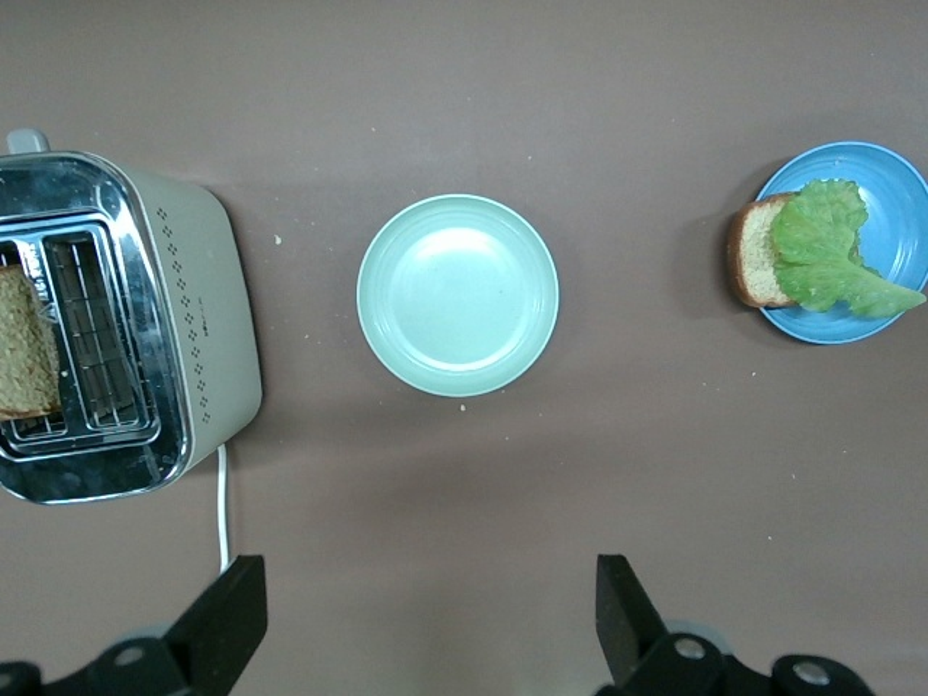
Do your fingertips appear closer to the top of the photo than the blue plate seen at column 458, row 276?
no
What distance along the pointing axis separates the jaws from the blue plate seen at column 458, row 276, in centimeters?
41.3
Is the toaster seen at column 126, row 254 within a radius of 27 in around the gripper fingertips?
yes
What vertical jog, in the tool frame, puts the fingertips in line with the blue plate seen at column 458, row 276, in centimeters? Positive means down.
-10.5
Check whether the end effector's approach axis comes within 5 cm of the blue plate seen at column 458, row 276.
no
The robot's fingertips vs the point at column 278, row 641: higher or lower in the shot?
higher
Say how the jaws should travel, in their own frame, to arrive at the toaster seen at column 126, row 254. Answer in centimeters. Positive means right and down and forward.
(-22.6, -11.1, 23.0)
